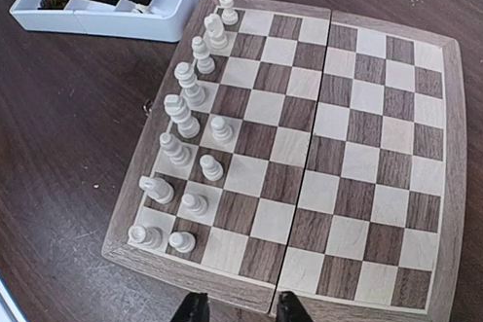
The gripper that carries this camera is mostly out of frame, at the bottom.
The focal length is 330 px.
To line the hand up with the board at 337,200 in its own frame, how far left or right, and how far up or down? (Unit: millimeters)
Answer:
right by 76 millimeters and down by 58 millimeters
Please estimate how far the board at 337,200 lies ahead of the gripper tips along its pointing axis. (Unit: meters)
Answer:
0.137 meters
